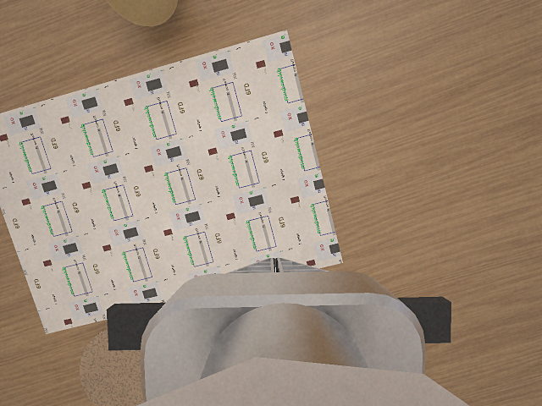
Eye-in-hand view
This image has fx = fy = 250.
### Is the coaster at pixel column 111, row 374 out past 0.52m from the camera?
nope

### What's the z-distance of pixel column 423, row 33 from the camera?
roughly 0.211m

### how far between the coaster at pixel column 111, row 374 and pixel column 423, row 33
roughly 0.421m

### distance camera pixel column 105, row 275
roughly 0.239m

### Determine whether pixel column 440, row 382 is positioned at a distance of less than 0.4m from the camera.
yep

